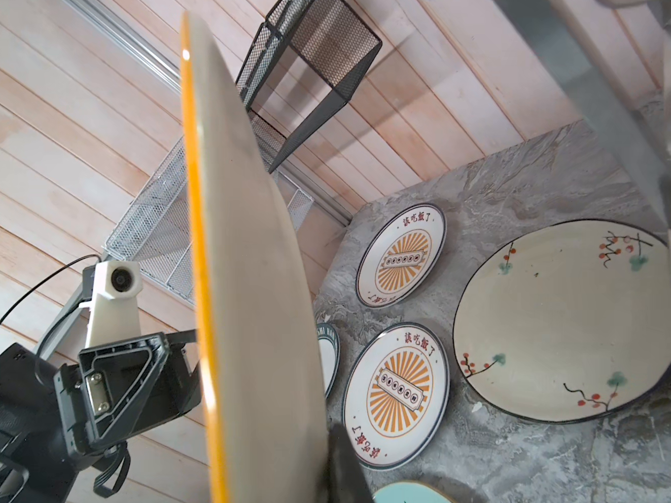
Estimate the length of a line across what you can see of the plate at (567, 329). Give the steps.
Real size ≈ 19.2 cm
Edge pixels: (548, 227), (582, 420)
Size in the image = √((582 - 548)² + (420 - 227)²) = 196 px
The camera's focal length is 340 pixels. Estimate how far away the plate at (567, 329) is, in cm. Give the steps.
Depth = focal length × real size / size in the image = 340 × 19.2 / 196 = 33.3 cm
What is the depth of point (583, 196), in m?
0.380
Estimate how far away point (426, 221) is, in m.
0.583
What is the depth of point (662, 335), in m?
0.248
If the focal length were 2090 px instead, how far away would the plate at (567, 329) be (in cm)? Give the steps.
Depth = focal length × real size / size in the image = 2090 × 19.2 / 196 = 204.7 cm
